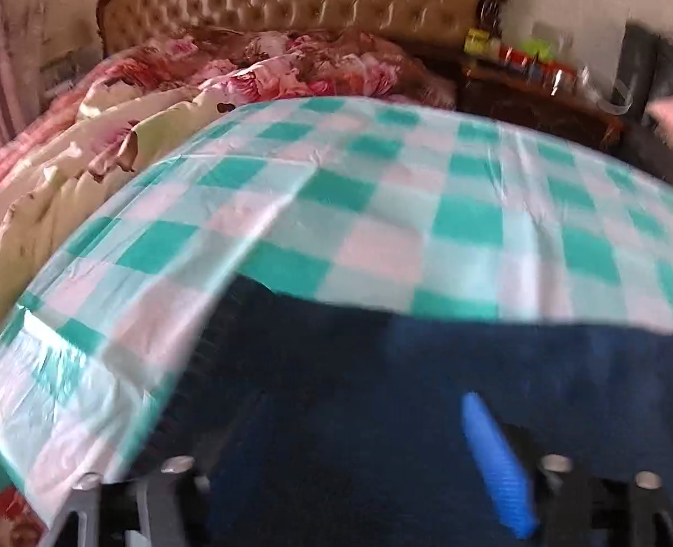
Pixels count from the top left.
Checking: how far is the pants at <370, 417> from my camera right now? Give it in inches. approximately 5.6 in
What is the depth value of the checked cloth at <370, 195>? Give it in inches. approximately 11.2 in
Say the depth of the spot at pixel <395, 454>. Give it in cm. approximately 13.1 cm
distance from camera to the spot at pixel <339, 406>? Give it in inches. approximately 5.8 in
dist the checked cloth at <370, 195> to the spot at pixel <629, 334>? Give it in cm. approximately 22.6 cm
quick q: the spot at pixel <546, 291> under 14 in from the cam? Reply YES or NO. YES
